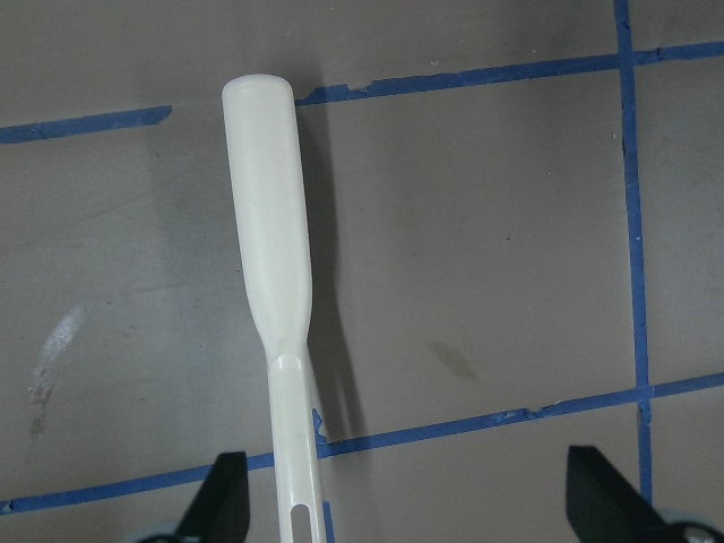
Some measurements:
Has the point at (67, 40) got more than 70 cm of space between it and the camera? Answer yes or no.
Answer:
No
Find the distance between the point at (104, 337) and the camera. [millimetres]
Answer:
About 343 mm
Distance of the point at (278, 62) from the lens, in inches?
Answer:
About 13.1 in
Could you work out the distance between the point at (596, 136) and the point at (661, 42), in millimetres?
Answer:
About 77 mm
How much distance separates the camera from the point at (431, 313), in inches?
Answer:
About 14.4 in
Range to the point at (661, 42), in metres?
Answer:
About 0.357 m
